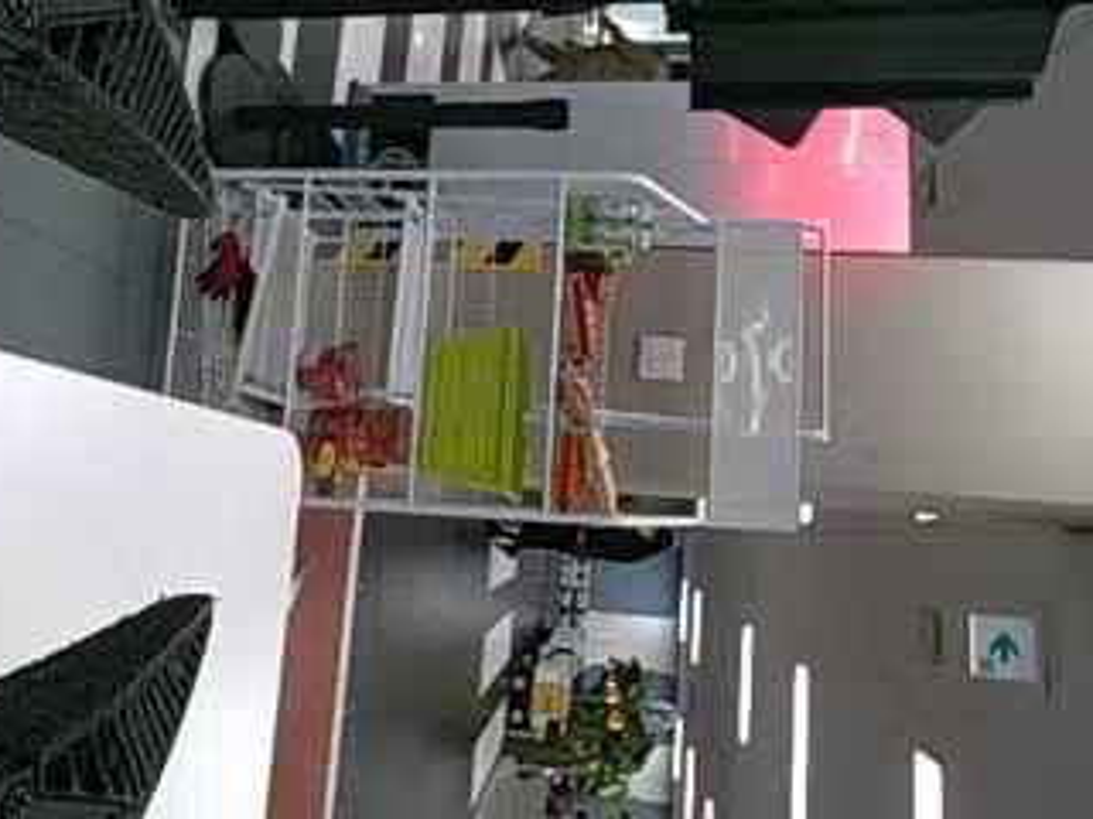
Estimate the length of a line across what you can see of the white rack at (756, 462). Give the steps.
Real size ≈ 138.4 cm
Edges: (176, 336), (797, 355)
Size in pixels = √((797 − 176)² + (355 − 336)²) = 621 px
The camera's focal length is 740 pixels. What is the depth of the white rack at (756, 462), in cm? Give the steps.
Distance = focal length × real size / size in pixels = 740 × 138.4 / 621 = 164.9 cm
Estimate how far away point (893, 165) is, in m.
2.195
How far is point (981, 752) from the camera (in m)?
3.215
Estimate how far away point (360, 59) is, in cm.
265.4
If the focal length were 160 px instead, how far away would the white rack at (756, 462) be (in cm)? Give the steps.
Distance = focal length × real size / size in pixels = 160 × 138.4 / 621 = 35.7 cm
